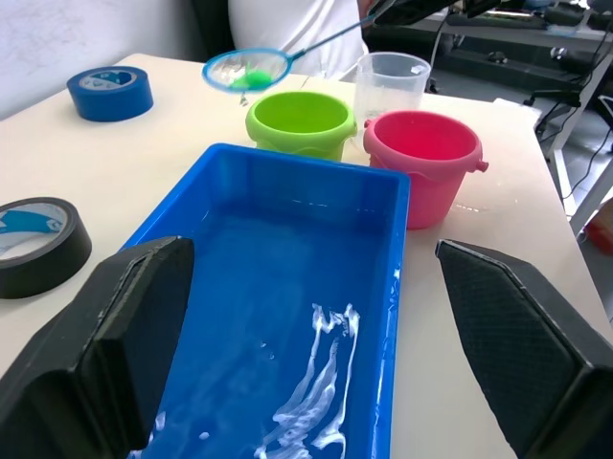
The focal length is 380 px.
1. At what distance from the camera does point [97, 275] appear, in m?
It's roughly 0.067m from the lens.
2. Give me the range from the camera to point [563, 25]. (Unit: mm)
1021mm from the camera.
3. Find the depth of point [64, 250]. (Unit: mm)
It's 305mm away.
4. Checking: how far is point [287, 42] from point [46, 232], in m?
It's about 0.778m.
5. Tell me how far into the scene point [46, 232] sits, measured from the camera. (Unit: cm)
About 35.2cm.
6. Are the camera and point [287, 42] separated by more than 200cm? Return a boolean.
false
